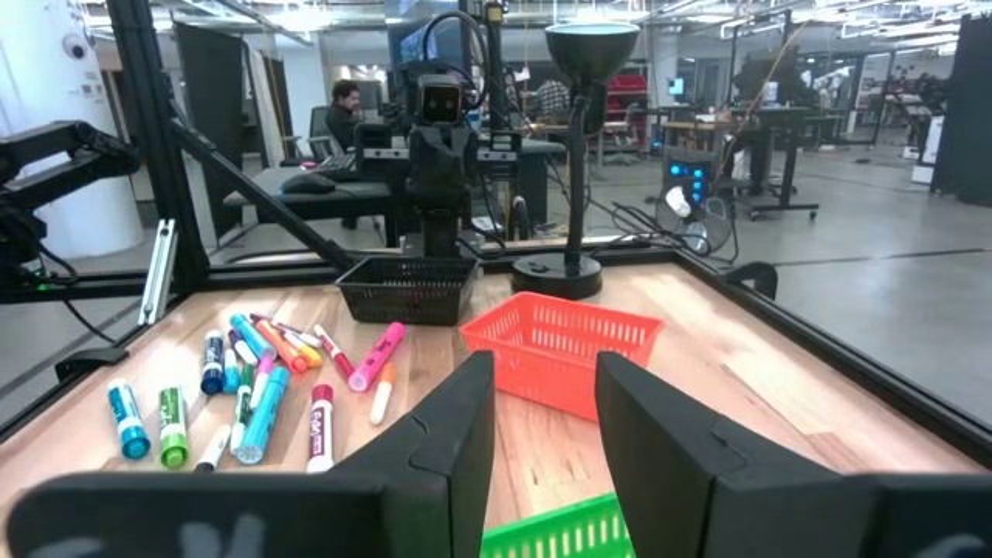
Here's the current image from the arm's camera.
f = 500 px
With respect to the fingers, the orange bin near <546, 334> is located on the right.
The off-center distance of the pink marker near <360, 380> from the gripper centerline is 13.7 cm to the left.
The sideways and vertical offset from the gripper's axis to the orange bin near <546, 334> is 3.9 cm to the right and 17.8 cm down.
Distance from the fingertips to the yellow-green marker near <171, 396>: 43.3 cm.
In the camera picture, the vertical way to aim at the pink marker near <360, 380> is down.
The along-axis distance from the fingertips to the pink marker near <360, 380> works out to 30.4 cm.
